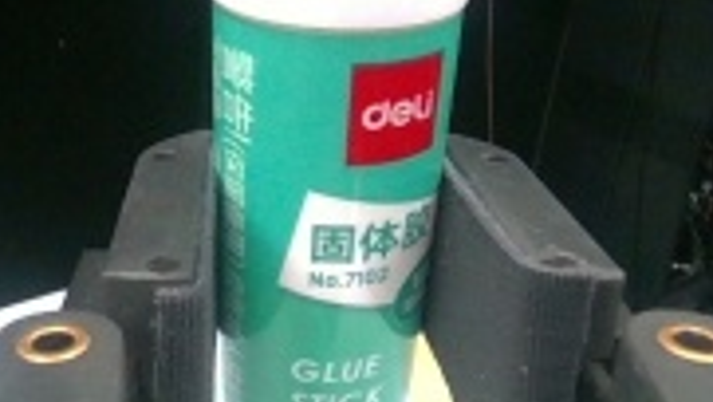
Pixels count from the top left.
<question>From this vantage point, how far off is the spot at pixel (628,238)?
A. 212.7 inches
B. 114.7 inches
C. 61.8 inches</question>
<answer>C</answer>
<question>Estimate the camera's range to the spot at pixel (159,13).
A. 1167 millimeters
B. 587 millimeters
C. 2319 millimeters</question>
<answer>A</answer>
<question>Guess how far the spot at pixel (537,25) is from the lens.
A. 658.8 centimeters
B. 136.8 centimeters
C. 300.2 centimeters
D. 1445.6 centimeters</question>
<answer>B</answer>
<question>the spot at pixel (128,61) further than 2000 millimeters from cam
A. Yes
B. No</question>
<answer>B</answer>
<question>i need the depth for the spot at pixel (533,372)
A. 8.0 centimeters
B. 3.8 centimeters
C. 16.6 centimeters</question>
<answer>A</answer>
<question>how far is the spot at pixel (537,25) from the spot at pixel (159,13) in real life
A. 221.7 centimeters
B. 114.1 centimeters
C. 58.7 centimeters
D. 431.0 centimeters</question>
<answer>C</answer>
